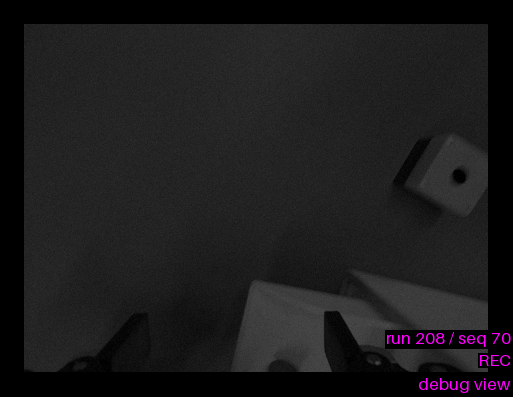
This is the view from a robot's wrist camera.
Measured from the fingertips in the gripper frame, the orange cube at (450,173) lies 24.8 cm to the right, 8.1 cm up and 20.1 cm forward.
